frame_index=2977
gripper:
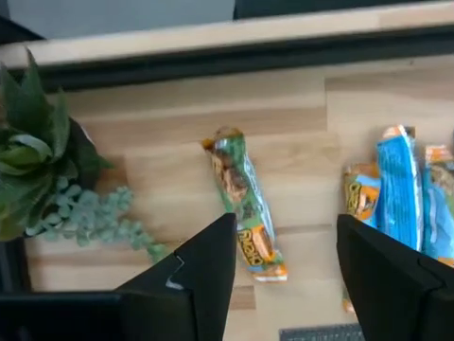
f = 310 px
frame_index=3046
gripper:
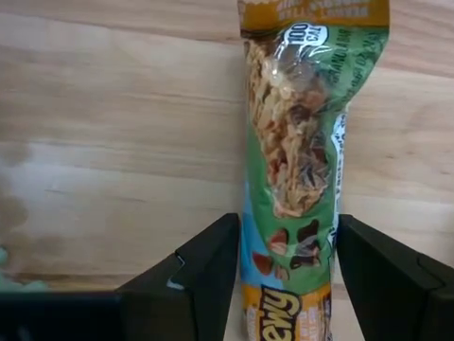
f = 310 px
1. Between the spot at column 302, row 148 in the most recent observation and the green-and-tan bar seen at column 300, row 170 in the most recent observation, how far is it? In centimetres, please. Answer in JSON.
{"answer_cm": 0.6}
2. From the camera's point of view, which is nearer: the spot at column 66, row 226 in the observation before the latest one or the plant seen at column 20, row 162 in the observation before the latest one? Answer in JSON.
{"answer": "plant seen at column 20, row 162 in the observation before the latest one"}
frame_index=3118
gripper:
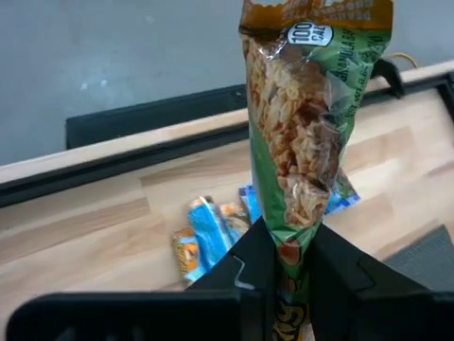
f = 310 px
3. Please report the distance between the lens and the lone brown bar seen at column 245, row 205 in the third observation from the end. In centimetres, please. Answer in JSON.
{"answer_cm": 24.4}
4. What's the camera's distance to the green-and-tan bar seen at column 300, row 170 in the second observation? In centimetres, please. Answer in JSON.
{"answer_cm": 7.9}
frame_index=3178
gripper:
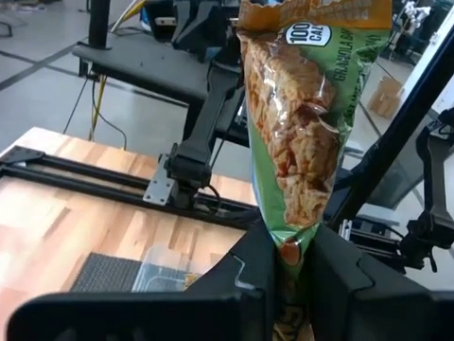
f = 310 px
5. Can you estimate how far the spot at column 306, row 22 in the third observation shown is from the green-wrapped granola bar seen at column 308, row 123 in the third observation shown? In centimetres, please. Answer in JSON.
{"answer_cm": 3.0}
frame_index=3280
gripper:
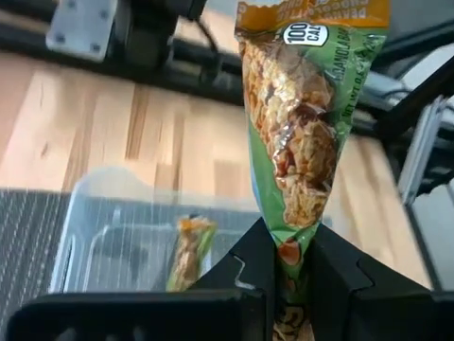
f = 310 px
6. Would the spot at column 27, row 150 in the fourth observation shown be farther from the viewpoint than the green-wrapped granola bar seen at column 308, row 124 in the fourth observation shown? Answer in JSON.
{"answer": true}
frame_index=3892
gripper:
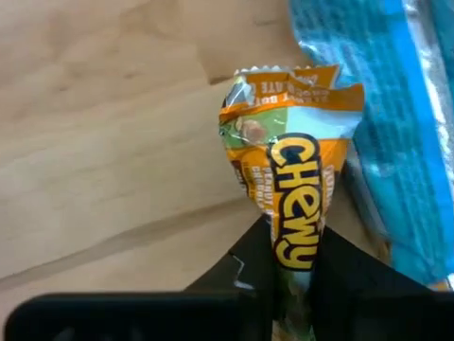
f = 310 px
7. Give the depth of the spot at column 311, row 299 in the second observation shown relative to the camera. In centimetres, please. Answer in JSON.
{"answer_cm": 8.7}
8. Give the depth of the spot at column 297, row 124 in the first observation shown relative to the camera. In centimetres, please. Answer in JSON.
{"answer_cm": 25.3}
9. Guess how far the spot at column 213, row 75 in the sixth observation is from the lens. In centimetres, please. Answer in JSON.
{"answer_cm": 9.5}
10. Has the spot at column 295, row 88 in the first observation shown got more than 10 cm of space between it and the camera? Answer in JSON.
{"answer": true}
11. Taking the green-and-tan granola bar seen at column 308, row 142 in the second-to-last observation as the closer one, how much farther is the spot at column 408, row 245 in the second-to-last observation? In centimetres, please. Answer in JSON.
{"answer_cm": 29.6}
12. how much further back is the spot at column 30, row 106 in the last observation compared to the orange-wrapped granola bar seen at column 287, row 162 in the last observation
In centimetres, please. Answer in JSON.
{"answer_cm": 3.0}
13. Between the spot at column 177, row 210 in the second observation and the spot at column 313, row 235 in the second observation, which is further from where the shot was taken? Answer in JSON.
{"answer": "spot at column 177, row 210 in the second observation"}
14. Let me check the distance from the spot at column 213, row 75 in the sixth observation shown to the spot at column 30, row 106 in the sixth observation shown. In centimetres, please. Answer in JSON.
{"answer_cm": 5.8}
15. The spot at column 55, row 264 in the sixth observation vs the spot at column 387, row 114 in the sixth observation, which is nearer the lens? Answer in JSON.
{"answer": "spot at column 387, row 114 in the sixth observation"}
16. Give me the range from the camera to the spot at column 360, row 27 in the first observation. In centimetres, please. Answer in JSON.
{"answer_cm": 23.0}
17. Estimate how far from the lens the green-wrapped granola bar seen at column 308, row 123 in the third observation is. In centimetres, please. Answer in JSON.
{"answer_cm": 7.5}
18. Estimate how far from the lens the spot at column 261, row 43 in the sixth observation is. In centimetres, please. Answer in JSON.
{"answer_cm": 9.1}
